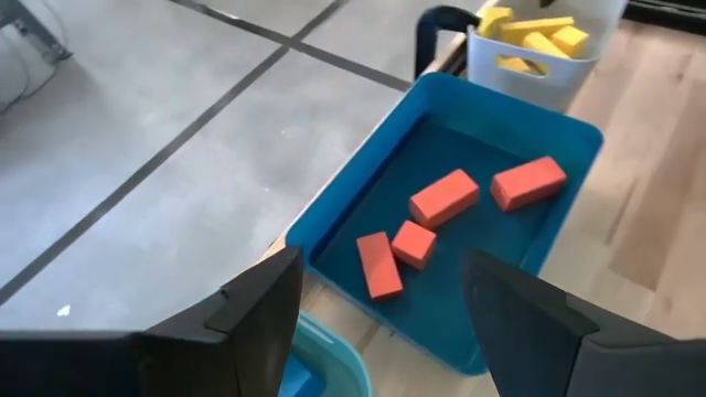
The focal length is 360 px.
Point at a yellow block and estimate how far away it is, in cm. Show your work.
Position in the image: (513, 29)
Endpoints: (500, 35), (559, 29)
Apparent size = √((559 − 500)² + (35 − 29)²) = 59 px
Real size ≈ 7.0 cm
Distance from the camera = focal length × real size / apparent size = 360 × 7.0 / 59 = 42.7 cm
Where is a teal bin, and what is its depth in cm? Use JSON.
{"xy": [322, 351], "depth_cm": 30.7}
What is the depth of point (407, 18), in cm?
195.7
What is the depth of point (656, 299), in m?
0.30
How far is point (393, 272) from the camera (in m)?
0.32
